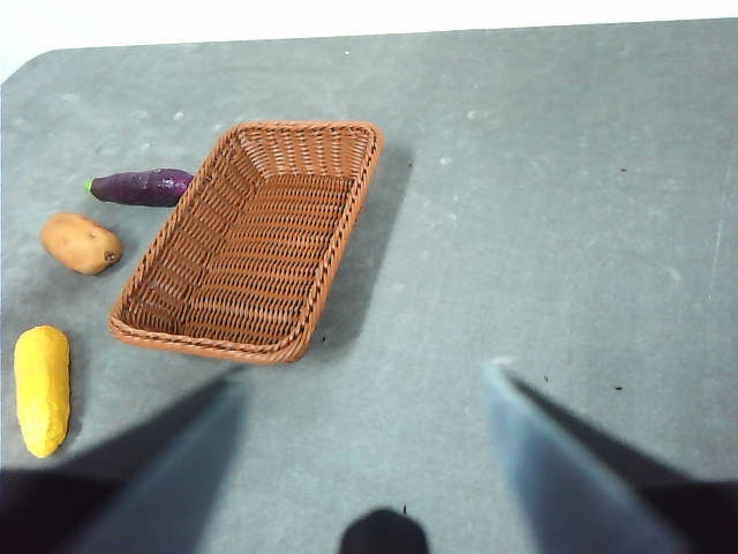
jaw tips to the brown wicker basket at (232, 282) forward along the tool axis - 14.4 in
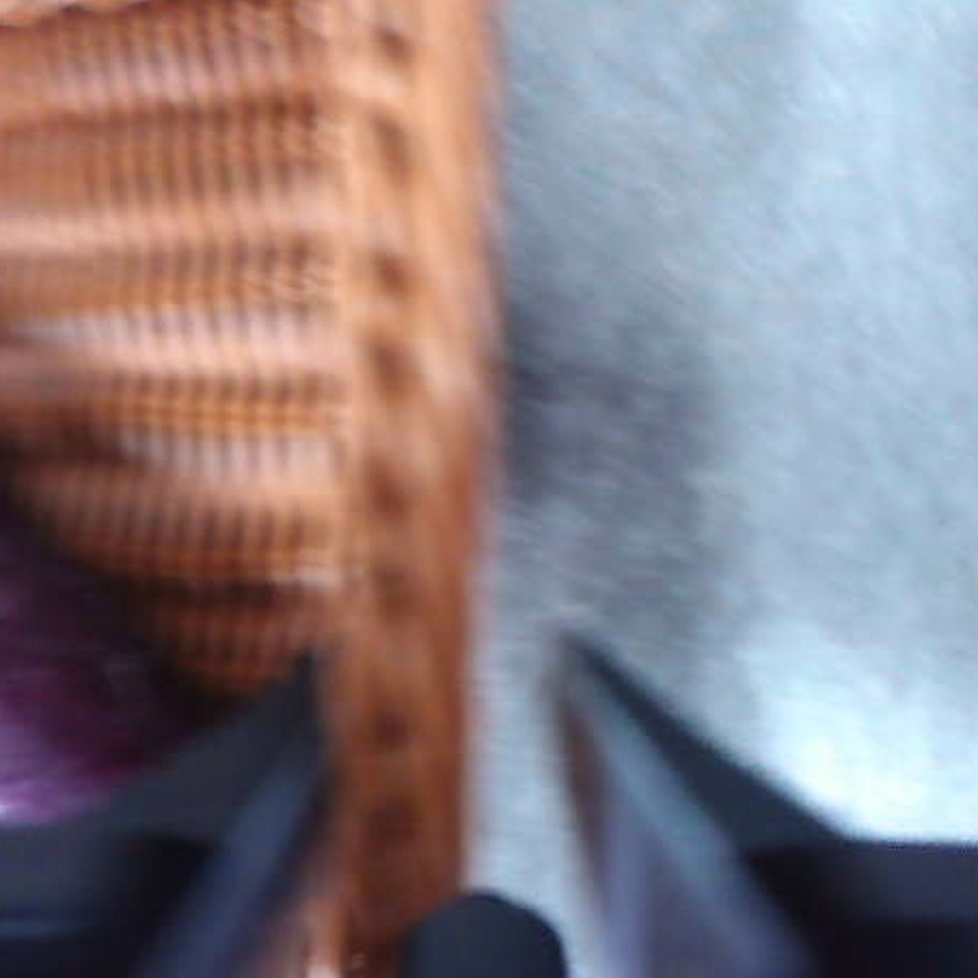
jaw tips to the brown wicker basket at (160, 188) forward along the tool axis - 2.0 in
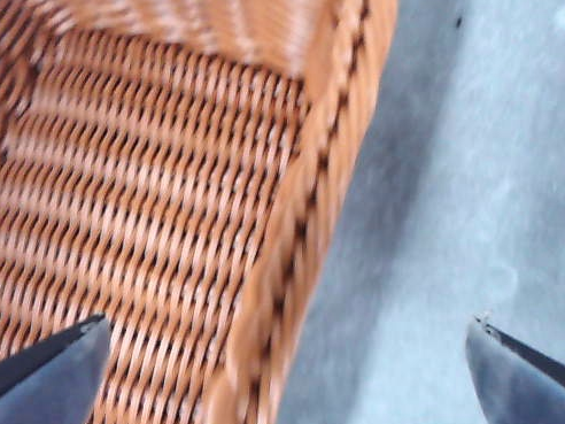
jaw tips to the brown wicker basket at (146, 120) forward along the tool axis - 4.1 in
